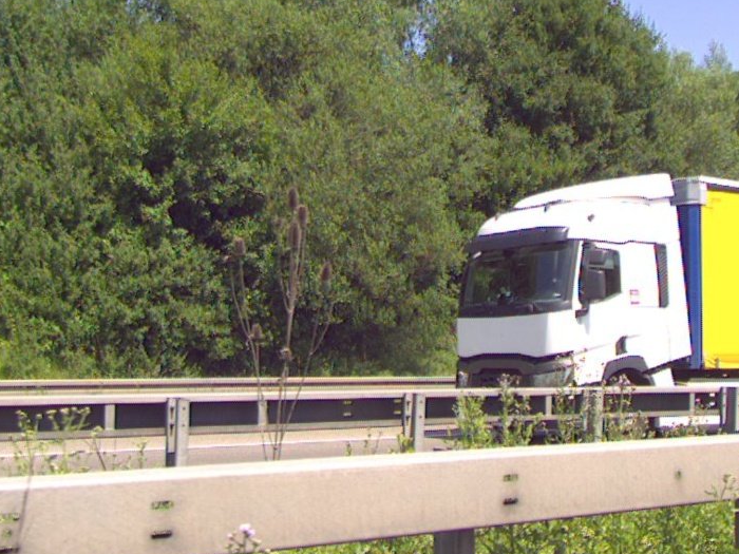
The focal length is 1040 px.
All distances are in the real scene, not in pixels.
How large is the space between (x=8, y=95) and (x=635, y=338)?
17.9 m

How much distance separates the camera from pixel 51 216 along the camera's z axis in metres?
24.1

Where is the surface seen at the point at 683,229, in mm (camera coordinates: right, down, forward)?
(4830, -693, 16779)

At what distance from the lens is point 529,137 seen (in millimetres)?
33313

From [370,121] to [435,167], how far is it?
5.14 meters

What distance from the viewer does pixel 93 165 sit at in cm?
2530

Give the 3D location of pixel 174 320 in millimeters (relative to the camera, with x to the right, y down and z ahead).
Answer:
(-4699, 995, 24578)

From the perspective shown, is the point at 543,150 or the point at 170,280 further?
the point at 543,150

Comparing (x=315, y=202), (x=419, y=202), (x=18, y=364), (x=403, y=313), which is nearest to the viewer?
(x=18, y=364)

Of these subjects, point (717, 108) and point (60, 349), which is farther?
point (717, 108)

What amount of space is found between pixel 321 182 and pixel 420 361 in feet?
22.8

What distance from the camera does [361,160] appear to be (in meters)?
28.3

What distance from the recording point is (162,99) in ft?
86.7

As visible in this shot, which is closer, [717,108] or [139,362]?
[139,362]

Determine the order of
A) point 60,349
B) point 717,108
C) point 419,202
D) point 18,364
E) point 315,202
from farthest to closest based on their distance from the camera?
point 717,108 → point 419,202 → point 315,202 → point 60,349 → point 18,364

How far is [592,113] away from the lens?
33975mm

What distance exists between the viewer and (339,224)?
27.6 meters

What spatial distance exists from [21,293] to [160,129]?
5.22m

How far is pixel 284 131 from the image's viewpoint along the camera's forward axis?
2618cm

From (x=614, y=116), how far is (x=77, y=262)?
1841 cm

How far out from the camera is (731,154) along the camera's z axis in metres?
43.5

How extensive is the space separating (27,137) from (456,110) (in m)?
13.2

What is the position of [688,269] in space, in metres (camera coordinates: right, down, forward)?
(4.91, -0.10, 16.71)
